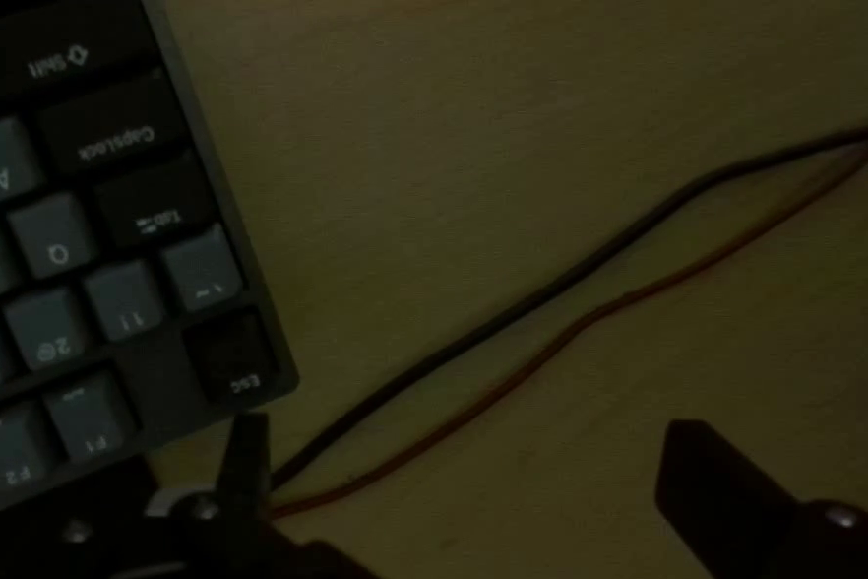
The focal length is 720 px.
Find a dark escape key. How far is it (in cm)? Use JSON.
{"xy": [232, 354], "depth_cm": 18.7}
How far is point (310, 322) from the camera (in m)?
0.216
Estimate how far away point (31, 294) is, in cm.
17.1
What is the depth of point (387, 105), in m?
0.205
